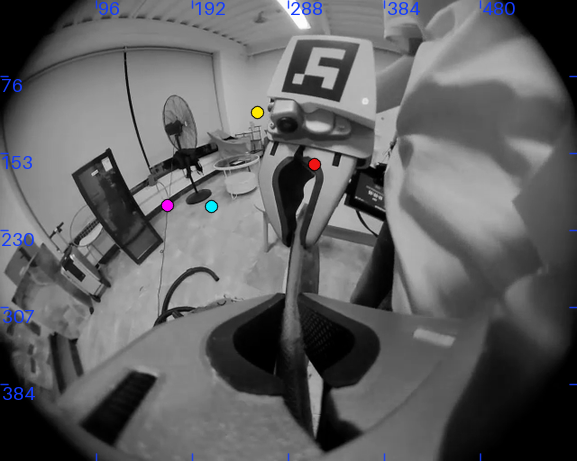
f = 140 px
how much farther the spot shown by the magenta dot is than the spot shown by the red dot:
62.9 inches.
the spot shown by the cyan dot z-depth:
64.9 inches.
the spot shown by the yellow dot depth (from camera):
107.3 inches.
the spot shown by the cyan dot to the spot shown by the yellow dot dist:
109.6 inches.
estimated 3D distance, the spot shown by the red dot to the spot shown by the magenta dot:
100.3 inches.
